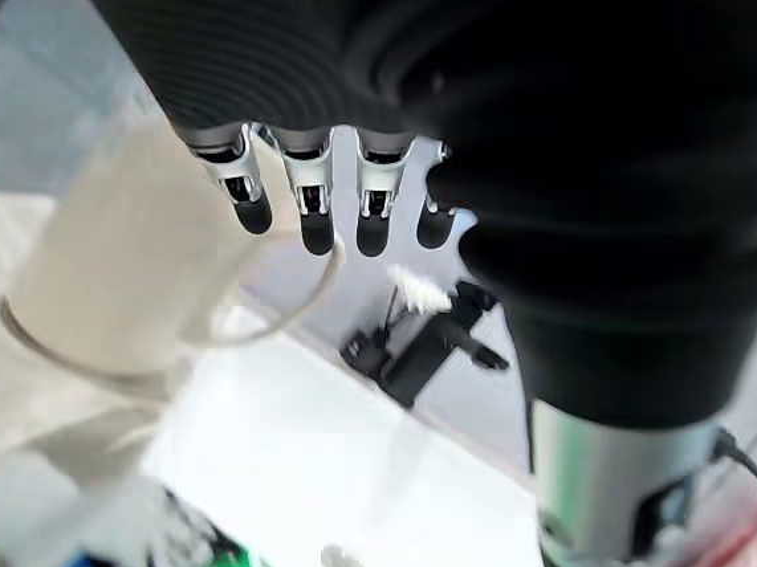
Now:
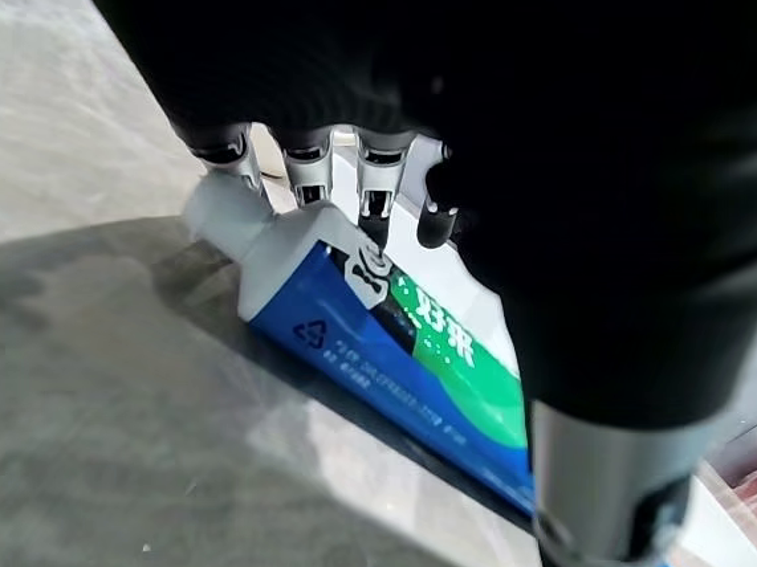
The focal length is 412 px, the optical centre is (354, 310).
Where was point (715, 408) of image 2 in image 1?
on the gripper
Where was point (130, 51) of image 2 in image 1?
on the gripper
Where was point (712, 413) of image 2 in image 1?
on the gripper
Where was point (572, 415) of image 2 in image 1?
on the gripper
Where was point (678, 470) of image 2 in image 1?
on the gripper
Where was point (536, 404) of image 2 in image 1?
on the gripper
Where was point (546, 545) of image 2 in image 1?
on the gripper
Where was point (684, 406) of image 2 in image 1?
on the gripper
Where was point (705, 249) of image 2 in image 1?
on the gripper
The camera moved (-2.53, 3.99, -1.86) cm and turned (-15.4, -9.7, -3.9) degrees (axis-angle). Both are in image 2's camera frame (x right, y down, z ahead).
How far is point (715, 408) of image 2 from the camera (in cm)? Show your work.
In image 1: it moves with the camera, so can't triangulate
Depth ~ 6.3 cm
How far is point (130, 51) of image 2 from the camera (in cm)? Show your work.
In image 1: it moves with the camera, so can't triangulate
Depth ~ 7.2 cm
